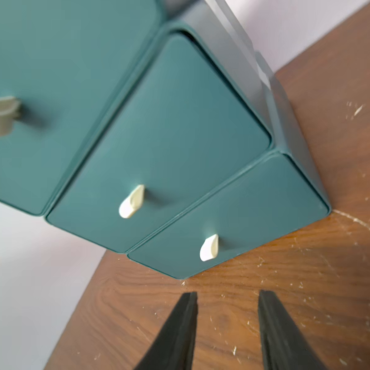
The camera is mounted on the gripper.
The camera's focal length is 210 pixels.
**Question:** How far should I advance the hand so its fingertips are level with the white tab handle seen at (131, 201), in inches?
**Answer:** About 2.1in, forward only.

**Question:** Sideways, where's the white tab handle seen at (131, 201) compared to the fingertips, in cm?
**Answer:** For the white tab handle seen at (131, 201): 6.0cm left.

